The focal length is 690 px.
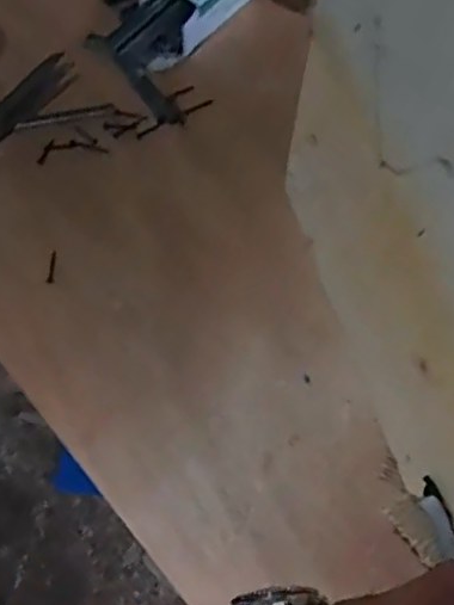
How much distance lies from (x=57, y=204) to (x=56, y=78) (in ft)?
0.459

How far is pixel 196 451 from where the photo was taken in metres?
0.636

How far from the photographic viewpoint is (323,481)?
624 millimetres

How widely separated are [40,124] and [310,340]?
1.210 ft

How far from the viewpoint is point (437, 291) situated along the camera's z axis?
47.0cm

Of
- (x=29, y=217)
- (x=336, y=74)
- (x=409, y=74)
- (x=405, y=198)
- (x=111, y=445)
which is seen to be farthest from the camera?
(x=29, y=217)

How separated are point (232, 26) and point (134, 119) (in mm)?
155

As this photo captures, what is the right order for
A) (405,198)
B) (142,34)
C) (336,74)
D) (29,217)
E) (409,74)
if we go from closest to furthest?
1. (409,74)
2. (405,198)
3. (336,74)
4. (29,217)
5. (142,34)

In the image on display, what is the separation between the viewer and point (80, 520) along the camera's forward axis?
4.079 feet

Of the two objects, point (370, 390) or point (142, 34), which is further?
point (142, 34)

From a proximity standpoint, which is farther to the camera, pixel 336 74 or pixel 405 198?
pixel 336 74

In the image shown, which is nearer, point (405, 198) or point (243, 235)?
point (405, 198)

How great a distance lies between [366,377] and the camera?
25.58 inches

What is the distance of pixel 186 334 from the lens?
69.0 centimetres

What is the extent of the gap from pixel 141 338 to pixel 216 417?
4.31 inches

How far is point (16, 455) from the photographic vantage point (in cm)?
126.6

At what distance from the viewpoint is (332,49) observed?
1.758 ft

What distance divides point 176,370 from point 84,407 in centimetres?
9.6

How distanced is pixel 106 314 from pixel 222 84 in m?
0.299

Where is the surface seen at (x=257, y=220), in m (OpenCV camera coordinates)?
(0.030, -0.085, 0.742)

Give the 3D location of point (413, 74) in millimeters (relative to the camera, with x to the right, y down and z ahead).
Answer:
(107, -131, 431)

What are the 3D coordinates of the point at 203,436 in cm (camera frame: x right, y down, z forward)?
(-2.2, 12.5, 64.4)

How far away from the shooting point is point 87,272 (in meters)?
0.706
